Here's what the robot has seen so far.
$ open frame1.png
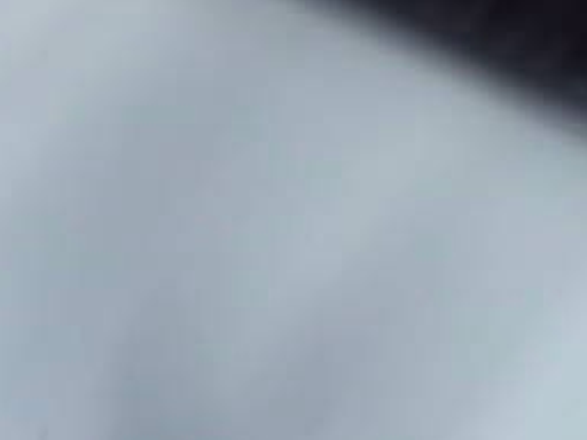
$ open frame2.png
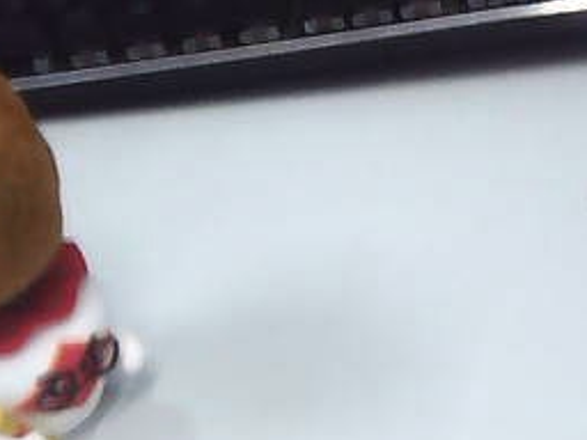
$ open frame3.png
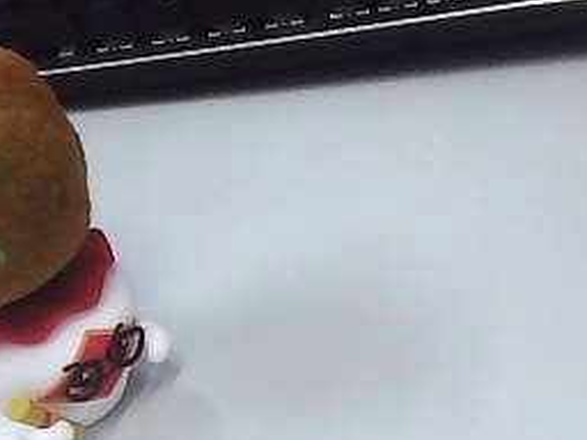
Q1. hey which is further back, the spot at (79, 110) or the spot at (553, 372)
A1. The spot at (79, 110).

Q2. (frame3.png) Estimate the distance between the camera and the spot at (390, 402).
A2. 27.8cm.

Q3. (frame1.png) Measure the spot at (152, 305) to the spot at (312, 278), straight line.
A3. 4.5cm.

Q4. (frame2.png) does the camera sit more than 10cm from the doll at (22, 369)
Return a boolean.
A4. True

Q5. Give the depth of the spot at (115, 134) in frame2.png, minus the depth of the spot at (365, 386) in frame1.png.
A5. 14.1cm.

